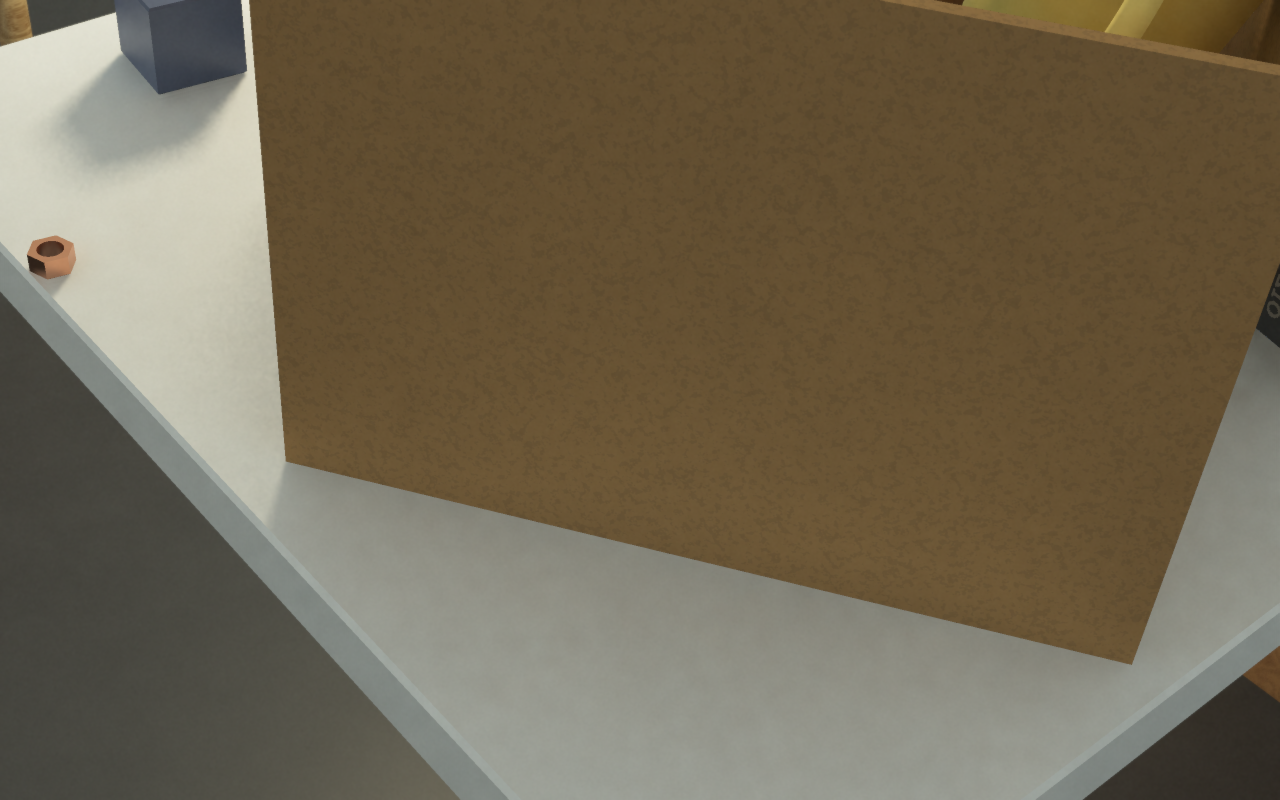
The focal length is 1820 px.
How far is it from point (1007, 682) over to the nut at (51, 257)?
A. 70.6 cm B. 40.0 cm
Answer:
B
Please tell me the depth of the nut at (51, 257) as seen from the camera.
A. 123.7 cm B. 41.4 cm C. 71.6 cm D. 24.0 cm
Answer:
C
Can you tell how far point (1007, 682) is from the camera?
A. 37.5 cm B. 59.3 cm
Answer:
B
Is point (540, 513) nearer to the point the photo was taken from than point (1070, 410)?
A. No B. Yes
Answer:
A
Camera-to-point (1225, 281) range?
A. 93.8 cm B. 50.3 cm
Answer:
B
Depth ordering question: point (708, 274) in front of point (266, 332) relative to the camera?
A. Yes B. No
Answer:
A
